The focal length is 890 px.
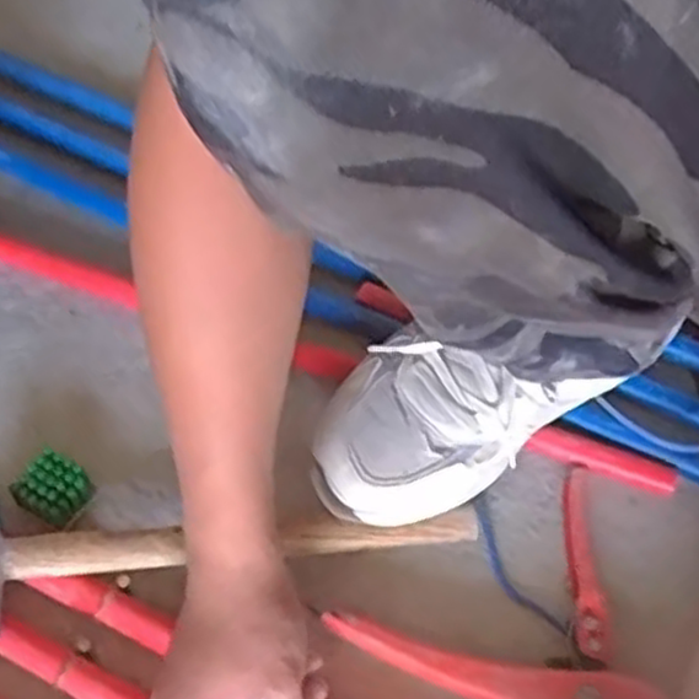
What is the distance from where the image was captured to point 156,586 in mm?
528

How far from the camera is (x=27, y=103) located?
0.76 meters

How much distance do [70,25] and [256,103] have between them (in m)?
0.76

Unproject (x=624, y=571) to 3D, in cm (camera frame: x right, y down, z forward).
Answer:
(17.9, 14.4, 56.9)

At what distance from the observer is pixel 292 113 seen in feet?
0.61

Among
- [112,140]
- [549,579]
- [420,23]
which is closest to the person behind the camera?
[420,23]

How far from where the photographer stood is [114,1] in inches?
34.85

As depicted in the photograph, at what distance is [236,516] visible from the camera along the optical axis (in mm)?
437

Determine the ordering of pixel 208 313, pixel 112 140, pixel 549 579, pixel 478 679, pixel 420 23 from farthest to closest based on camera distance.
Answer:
pixel 112 140, pixel 549 579, pixel 478 679, pixel 208 313, pixel 420 23

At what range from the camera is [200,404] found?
42.2cm

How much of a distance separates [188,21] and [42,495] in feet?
1.39

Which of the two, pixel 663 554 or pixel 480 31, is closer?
pixel 480 31

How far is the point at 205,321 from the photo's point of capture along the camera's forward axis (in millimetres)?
415

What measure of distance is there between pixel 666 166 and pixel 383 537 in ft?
1.25

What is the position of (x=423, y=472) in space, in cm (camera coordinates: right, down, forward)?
(4.4, 7.4, 52.9)

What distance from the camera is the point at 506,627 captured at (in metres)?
0.53

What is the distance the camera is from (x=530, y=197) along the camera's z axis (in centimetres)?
20.1

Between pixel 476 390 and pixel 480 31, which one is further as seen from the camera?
pixel 476 390

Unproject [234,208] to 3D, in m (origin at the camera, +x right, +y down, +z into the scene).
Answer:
(-0.053, -0.065, 0.416)

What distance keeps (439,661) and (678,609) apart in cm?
16.6

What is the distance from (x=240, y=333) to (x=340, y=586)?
0.19m

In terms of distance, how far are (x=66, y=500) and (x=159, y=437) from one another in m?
0.08

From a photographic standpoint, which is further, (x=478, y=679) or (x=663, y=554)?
(x=663, y=554)
